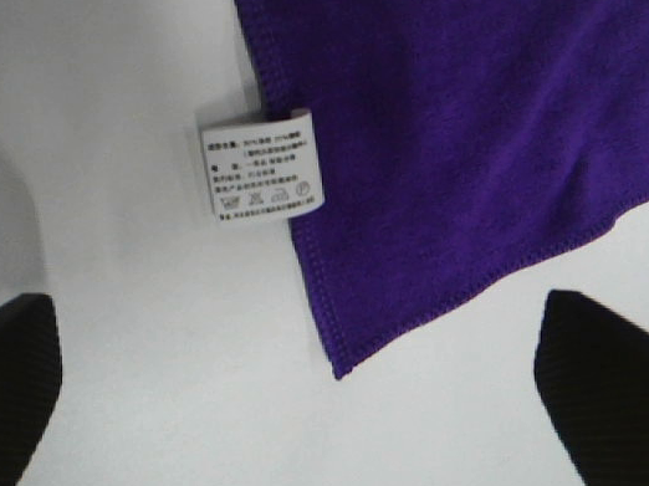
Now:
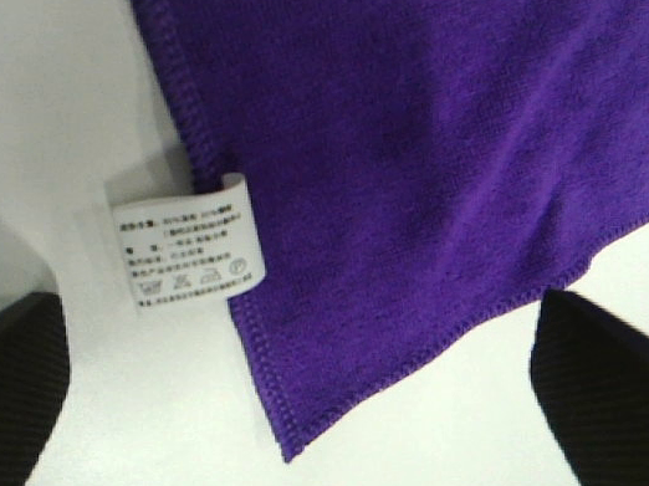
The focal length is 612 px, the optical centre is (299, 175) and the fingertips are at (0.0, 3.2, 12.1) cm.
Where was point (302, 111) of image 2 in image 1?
[359, 58]
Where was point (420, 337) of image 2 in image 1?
[457, 278]
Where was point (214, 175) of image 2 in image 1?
[284, 109]
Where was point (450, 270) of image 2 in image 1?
[484, 218]
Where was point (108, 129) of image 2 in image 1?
[200, 65]
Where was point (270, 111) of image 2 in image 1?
[332, 56]
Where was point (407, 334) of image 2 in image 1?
[445, 274]
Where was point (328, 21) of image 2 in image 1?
out of view
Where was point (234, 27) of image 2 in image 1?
out of view
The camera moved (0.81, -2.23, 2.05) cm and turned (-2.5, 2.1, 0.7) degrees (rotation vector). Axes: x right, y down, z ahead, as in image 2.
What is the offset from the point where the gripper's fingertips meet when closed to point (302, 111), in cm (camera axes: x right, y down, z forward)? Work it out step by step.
Same point in image 1: (359, 58)
Lens distortion: small
Corrected for the turn = (359, 58) rotated by (2.5, -2.1, -0.7) degrees = (335, 30)
Parallax in y = 30 - 111 = -81 px
Pixels from centre = 30 - 175 = -145 px
Depth = (focal length * move down - pixels from centre * move ahead) / parallax = (612 * (-2.23) - (-145) * 2.05) / (-81) = (-1364.76 - (-297.25)) / (-81) = -1067.51 / (-81) = 13.2 cm
Right of the camera = (x - centre x) * depth / focal length = (302 - 299) * 13.2 / 612 = 0.1 cm
Down from the camera = (y - centre y) * depth / focal length = (111 - 175) * 13.2 / 612 = -1.4 cm
From the fingertips = (right, down, depth) - fingertips = (0.1, -1.4, 13.2) - (0.0, 3.2, 12.1) = (0.1, -4.6, 1.1) cm
Is that point where the fingertips would close? no
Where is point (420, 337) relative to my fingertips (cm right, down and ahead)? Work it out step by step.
Same point in image 1: (457, 278)
Lens distortion: small
Corrected for the turn = (457, 278) rotated by (2.5, -2.1, -0.7) degrees = (433, 248)
Parallax in y = 248 - 337 = -89 px
Pixels from centre = 248 - 175 = 73 px
Depth = (focal length * move down - pixels from centre * move ahead) / parallax = (612 * (-2.23) - 73 * 2.05) / (-89) = (-1364.76 - 149.65) / (-89) = -1514.41 / (-89) = 17.0 cm
Right of the camera = (x - centre x) * depth / focal length = (420 - 299) * 17.0 / 612 = 3.4 cm
Down from the camera = (y - centre y) * depth / focal length = (337 - 175) * 17.0 / 612 = 4.5 cm
From the fingertips = (right, down, depth) - fingertips = (3.4, 4.5, 17.0) - (0.0, 3.2, 12.1) = (3.4, 1.3, 4.9) cm
Is that point where the fingertips would close? no
